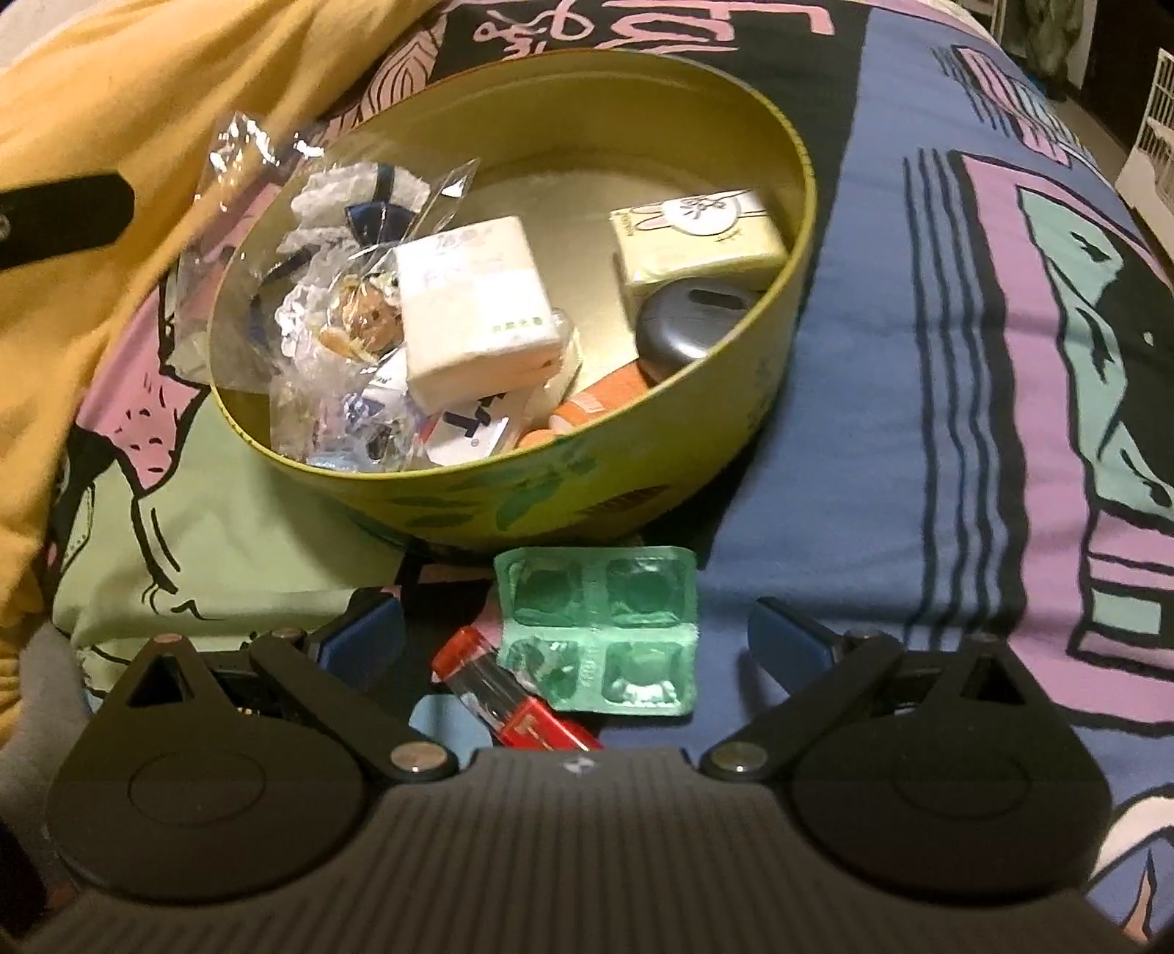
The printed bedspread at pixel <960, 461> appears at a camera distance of 0.177 m.
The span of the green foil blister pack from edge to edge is 0.069 m.
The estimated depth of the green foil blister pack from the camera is 0.186 m.
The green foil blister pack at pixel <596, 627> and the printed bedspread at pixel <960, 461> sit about 0.155 m from each other.
